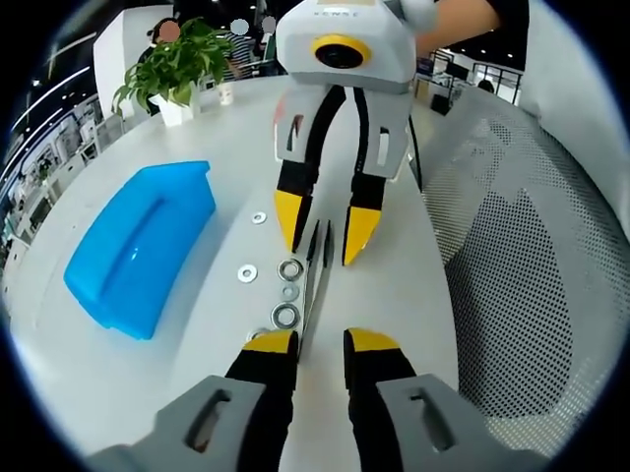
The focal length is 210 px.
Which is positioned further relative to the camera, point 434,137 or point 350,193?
point 434,137

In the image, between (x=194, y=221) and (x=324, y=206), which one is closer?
(x=194, y=221)

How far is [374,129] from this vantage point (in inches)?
4.53

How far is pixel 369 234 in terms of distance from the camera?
138 millimetres

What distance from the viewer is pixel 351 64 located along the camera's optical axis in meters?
0.073

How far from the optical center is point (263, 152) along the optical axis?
0.926ft

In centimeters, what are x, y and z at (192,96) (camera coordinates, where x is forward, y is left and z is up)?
(41.2, 36.5, 40.4)

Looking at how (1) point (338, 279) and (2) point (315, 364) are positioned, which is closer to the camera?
(2) point (315, 364)

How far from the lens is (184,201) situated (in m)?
0.147

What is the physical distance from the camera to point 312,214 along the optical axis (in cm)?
19.5

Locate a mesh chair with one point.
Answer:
(523,247)

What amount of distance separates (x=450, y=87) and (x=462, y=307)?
5780 mm

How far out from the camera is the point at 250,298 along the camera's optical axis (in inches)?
5.46

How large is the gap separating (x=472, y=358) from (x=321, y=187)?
0.225 m

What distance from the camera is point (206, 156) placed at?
0.285 metres

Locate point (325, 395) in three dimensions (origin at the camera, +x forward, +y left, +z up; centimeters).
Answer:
(9.7, -0.4, -9.4)

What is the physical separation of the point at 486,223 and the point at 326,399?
203mm

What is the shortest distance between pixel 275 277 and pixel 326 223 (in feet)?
0.225
